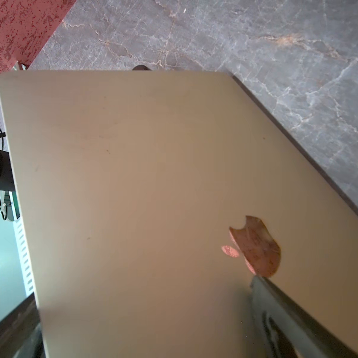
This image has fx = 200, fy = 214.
**Question:** Given the gripper's current pointing direction, how far ahead of the fingertips is the laptop lid seen at (149, 186)?
**Answer:** about 3.6 cm

**Question:** Lining up with the laptop lid seen at (149, 186) — what's the left/right and up/down move for the gripper?
**Answer:** 0.3 cm to the left, 3.3 cm up

